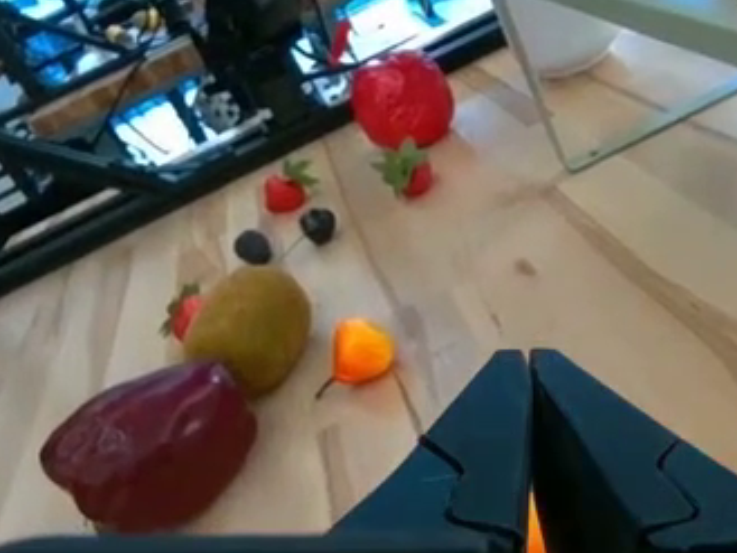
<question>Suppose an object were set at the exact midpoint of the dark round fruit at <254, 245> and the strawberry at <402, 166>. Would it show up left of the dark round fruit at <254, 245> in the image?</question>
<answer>No.</answer>
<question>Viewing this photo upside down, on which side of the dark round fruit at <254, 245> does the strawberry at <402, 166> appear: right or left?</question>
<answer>Left.</answer>
